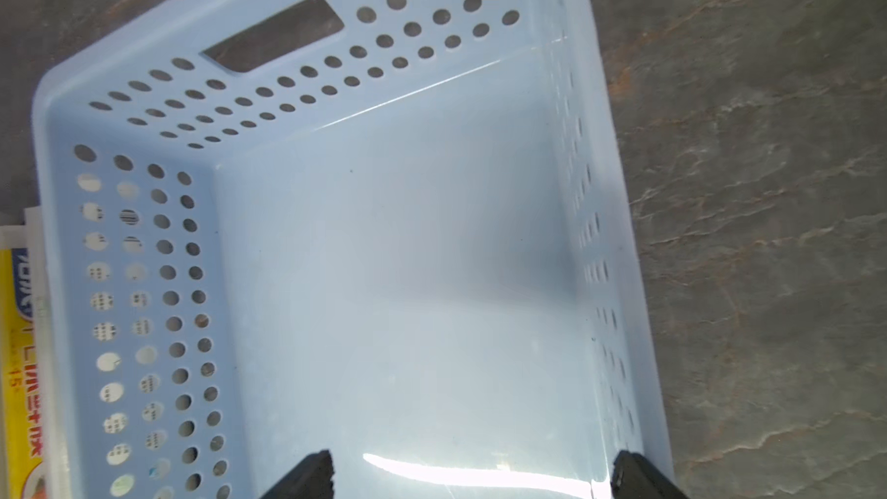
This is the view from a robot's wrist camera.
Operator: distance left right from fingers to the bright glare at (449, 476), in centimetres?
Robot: Left 1.1 cm
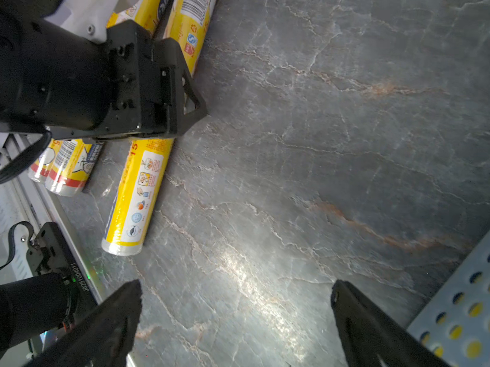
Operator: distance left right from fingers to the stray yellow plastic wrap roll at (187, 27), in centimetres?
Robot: Left 4.9 cm
